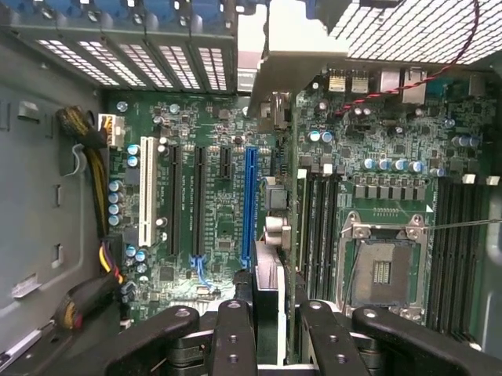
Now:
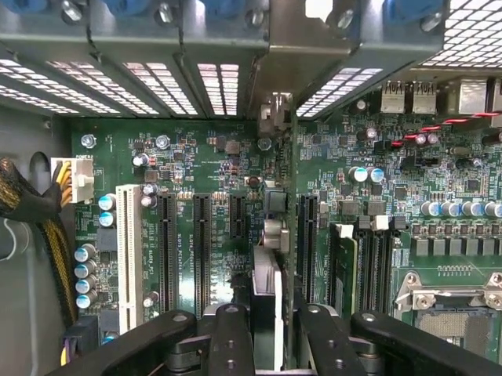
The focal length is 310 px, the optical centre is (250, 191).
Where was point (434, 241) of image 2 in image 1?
[369, 188]
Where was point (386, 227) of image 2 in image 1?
[330, 172]
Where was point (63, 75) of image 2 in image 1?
[122, 53]
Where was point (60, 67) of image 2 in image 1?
[123, 48]
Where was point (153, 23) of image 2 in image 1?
[177, 25]
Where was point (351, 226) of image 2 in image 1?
[305, 170]
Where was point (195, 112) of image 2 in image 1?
[199, 88]
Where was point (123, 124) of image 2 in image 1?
[146, 95]
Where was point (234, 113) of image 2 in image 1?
[225, 89]
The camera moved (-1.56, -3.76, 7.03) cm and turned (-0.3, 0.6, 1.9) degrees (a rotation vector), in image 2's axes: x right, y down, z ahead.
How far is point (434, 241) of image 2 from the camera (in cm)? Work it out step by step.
Same point in image 1: (369, 188)
Lens distortion: small
Corrected for the turn = (369, 188) rotated by (0.3, -0.6, -1.9) degrees = (365, 183)
Shift in x = 365 - 434 = -69 px
Pixels from centre = 365 - 250 = 115 px
Depth = (focal length * move right - pixels from centre * move ahead) / shift = (310 * (-1.56) - 115 * 7.03) / (-69) = (-483.6 - 808.45) / (-69) = -1292.05 / (-69) = 18.7 cm
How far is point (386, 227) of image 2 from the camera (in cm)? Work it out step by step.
Same point in image 1: (330, 172)
Lens distortion: small
Corrected for the turn = (330, 172) rotated by (0.3, -0.6, -1.9) degrees = (326, 168)
Shift in x = 326 - 386 = -60 px
Pixels from centre = 326 - 250 = 76 px
Depth = (focal length * move right - pixels from centre * move ahead) / shift = (310 * (-1.56) - 76 * 7.03) / (-60) = (-483.6 - 534.28) / (-60) = -1017.88 / (-60) = 17.0 cm
